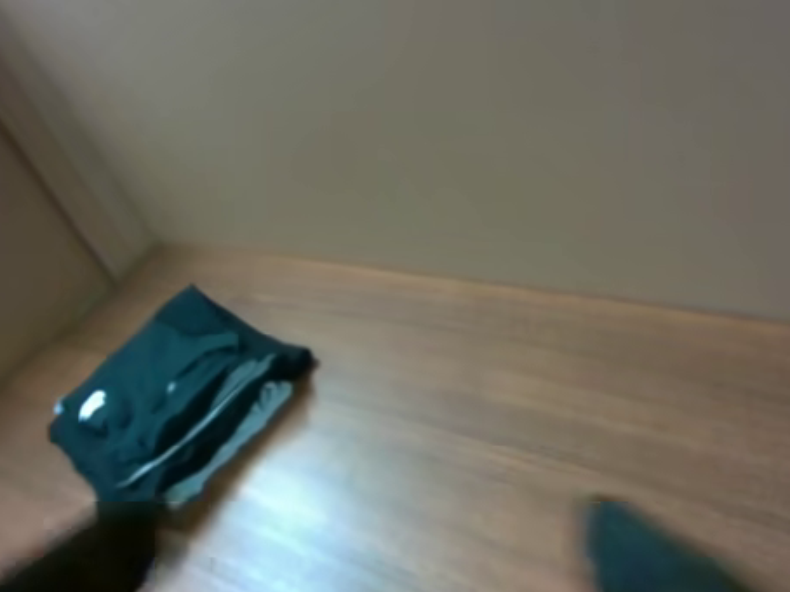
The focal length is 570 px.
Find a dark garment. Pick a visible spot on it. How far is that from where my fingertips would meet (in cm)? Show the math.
Where the fingertips would meet: at (371, 519), depth: about 9.5 cm
Dark garment: at (159, 408), depth: about 64.2 cm
Ahead = object depth - fingertip depth = 64.2 - 9.5 = 54.7 cm
Right of the fingertips: about -24.3 cm
Down from the fingertips: about 7.5 cm
Total distance = sqrt(ahead^2 + right^2 + down^2) = sqrt(54.7^2 + (-24.3)^2 + 7.5^2) = 60.3 cm
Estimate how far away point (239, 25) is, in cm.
62.9
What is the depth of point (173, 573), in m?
0.580
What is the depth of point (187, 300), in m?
0.795
